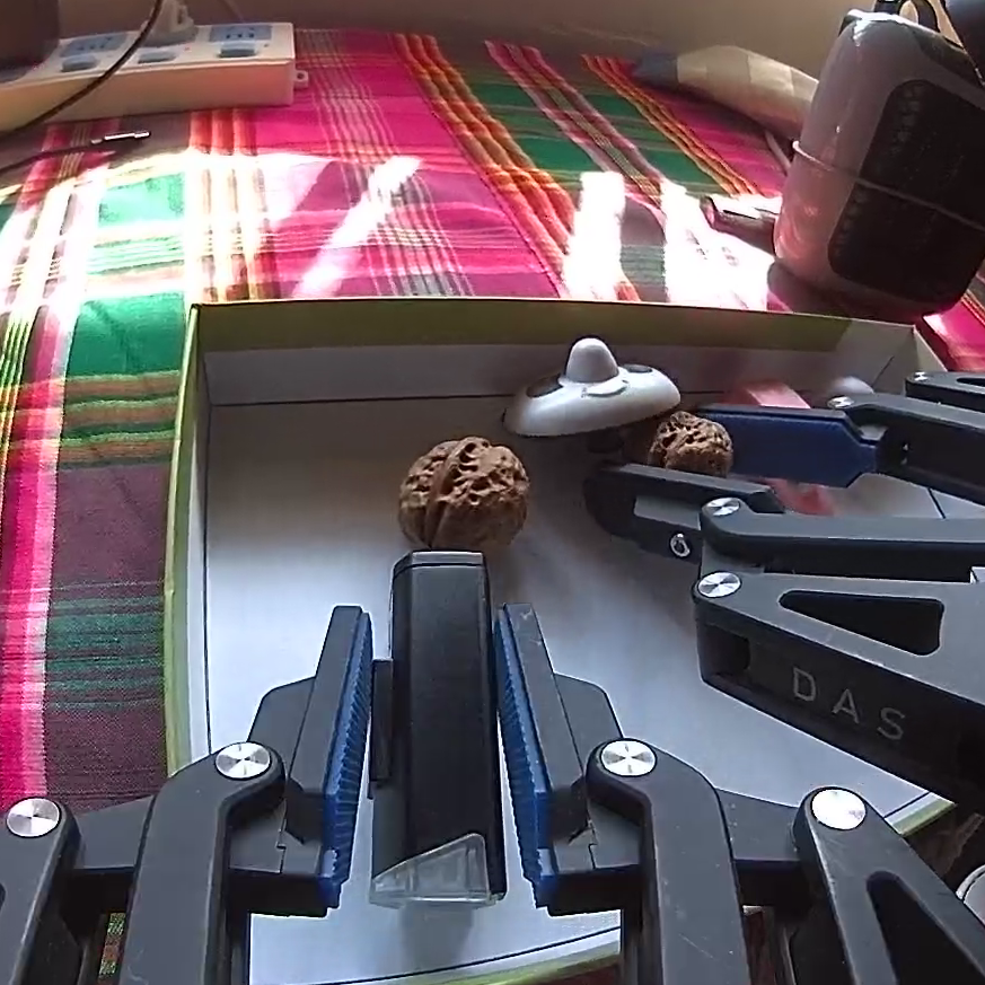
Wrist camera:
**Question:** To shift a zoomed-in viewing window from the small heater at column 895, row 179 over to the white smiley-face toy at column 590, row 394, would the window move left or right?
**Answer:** left

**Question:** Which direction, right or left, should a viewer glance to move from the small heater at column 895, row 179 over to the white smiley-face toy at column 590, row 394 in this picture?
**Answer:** left

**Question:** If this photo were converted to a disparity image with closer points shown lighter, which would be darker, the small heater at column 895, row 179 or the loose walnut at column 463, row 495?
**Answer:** the small heater

